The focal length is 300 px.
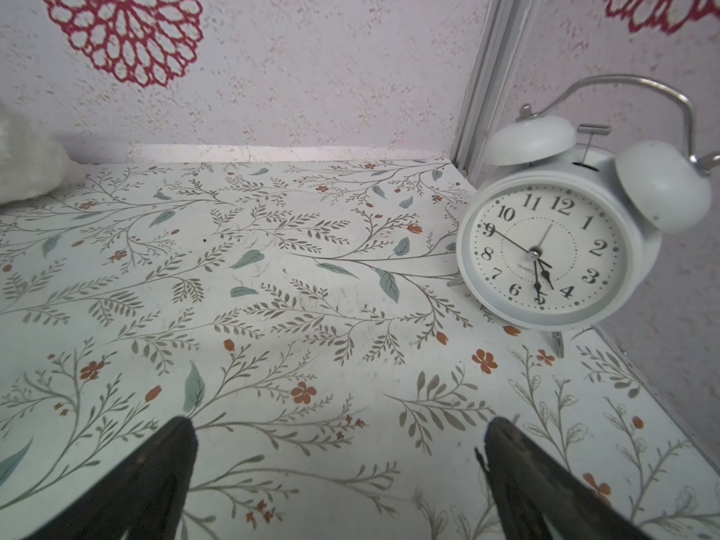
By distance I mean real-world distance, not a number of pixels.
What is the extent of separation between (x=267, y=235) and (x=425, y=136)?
338mm

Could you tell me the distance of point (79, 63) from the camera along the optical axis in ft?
1.178

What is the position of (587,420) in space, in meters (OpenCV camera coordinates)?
(0.142, 0.088, 0.202)

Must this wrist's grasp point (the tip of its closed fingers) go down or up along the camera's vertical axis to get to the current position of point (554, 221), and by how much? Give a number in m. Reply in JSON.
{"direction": "up", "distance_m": 0.078}

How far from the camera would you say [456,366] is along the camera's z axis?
0.218m

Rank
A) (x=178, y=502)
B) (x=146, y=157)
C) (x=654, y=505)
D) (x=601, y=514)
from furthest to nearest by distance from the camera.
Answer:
1. (x=146, y=157)
2. (x=654, y=505)
3. (x=178, y=502)
4. (x=601, y=514)

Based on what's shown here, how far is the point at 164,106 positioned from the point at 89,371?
37.1 centimetres

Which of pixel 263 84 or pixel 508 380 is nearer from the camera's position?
pixel 508 380

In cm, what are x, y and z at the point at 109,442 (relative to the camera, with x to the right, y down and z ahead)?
(-14.0, 9.0, 16.1)

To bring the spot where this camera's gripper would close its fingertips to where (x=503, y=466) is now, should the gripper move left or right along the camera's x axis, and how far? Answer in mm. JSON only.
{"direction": "right", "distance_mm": 47}

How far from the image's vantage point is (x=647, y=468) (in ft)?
0.610

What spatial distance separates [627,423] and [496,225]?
0.461 ft

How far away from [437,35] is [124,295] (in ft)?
1.584

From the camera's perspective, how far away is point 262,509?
0.489ft

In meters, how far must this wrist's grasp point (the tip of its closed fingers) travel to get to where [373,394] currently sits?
0.105

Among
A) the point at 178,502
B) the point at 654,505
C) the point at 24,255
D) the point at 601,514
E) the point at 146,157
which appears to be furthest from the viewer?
the point at 146,157

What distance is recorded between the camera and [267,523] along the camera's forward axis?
0.479 feet

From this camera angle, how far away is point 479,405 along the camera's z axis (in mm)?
200

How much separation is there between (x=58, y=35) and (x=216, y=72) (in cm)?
18.2

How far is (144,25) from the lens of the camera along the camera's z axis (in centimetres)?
35.2

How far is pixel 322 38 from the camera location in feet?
1.311

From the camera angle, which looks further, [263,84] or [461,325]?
[263,84]

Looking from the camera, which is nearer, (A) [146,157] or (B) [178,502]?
(B) [178,502]

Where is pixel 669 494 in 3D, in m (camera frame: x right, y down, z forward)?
(0.166, 0.113, 0.177)

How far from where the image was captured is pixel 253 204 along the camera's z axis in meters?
0.343

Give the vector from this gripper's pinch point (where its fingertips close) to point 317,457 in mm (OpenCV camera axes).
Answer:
(-18, 48, 72)

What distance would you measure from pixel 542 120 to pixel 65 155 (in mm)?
443
